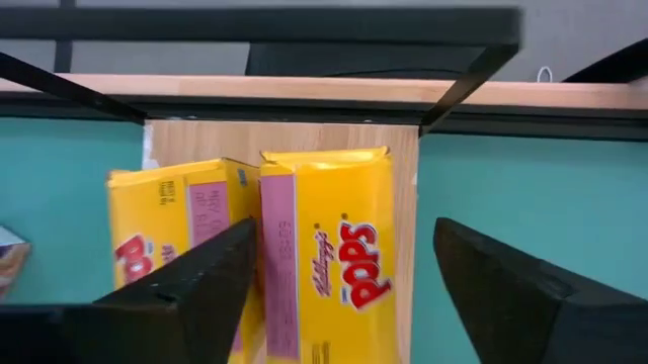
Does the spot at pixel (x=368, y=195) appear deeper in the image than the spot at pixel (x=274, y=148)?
No.

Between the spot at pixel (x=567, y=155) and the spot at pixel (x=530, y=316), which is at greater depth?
The spot at pixel (x=567, y=155).

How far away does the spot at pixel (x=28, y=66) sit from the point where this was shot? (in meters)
Around 0.152 meters.

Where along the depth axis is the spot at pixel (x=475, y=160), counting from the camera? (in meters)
Around 0.254 meters.

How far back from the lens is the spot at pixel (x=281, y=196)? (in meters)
Around 0.098 meters.

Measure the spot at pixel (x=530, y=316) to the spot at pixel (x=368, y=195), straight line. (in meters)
Around 0.047 meters.

